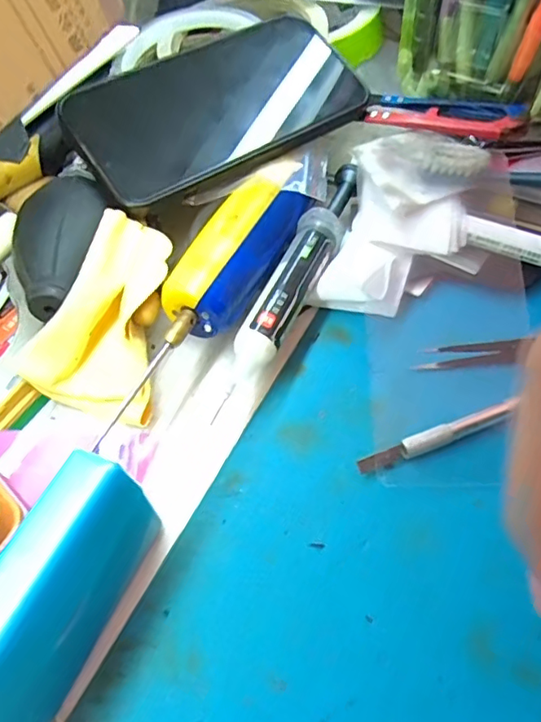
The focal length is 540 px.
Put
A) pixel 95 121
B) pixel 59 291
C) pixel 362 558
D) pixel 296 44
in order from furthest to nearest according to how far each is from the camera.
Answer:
pixel 296 44, pixel 95 121, pixel 59 291, pixel 362 558

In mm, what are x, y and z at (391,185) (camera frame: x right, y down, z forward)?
(58, -85, 262)

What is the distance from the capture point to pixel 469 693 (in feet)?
0.56

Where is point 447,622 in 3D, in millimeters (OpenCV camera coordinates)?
(60, 89, 184)

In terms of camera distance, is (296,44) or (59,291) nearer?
(59,291)

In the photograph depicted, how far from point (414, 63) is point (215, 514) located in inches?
9.64

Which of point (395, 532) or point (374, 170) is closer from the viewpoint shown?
point (395, 532)

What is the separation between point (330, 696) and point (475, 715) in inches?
1.76

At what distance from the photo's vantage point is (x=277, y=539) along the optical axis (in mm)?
203

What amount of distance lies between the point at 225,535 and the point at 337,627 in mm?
51

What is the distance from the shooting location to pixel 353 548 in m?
0.20

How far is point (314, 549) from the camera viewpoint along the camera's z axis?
0.20 m

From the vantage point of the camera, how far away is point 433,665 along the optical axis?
17.8cm

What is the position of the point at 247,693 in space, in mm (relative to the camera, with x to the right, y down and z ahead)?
(-8, 108, 177)

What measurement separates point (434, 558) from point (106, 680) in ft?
0.39

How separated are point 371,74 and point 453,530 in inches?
10.84

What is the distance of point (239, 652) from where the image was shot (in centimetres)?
18.3

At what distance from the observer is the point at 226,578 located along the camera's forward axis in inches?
7.70

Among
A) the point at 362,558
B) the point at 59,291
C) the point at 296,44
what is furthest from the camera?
the point at 296,44

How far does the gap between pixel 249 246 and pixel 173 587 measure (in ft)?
0.46

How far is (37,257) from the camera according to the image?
22.3 centimetres

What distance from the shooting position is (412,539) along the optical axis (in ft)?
0.65

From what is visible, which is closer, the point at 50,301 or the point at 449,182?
the point at 50,301
